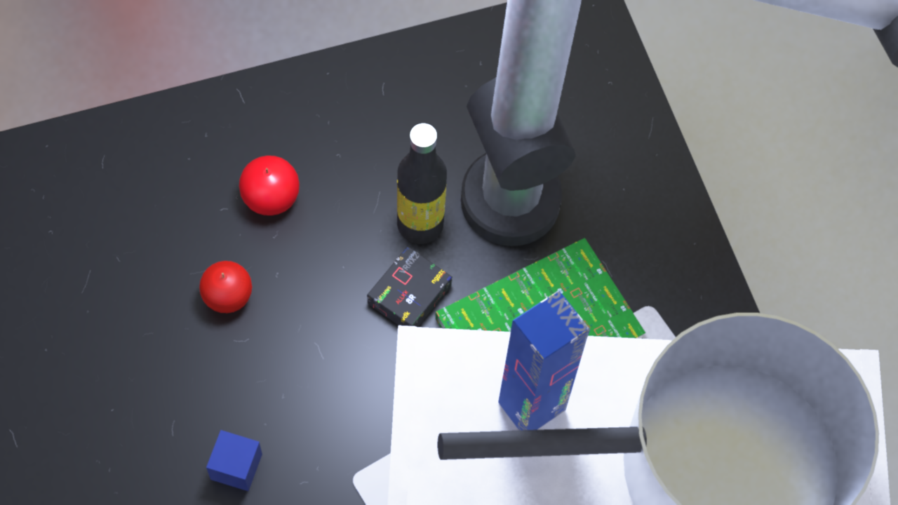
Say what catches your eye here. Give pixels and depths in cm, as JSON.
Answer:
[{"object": "pot", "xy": [727, 421], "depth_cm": 143.0}]

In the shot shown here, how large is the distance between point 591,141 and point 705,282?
244mm

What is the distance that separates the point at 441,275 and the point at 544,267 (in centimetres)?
12.9

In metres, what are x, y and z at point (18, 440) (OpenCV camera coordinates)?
(-0.515, 0.225, 1.901)

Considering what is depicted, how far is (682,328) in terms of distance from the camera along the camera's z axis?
1.99 m

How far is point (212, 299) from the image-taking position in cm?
193.6

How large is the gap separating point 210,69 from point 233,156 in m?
0.97

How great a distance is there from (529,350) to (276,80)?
958mm

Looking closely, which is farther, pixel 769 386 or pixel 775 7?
pixel 775 7

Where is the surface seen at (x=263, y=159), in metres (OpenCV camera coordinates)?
(-0.233, -0.117, 1.999)

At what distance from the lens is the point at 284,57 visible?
3019 mm

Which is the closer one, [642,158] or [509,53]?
[509,53]

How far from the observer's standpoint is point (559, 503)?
1.40 metres

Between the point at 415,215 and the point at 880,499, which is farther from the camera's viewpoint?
the point at 415,215

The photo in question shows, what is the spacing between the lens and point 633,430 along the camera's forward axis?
1308 mm

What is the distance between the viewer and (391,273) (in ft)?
6.49

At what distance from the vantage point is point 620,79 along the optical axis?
7.020 ft

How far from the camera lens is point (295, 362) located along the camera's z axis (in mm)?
1954
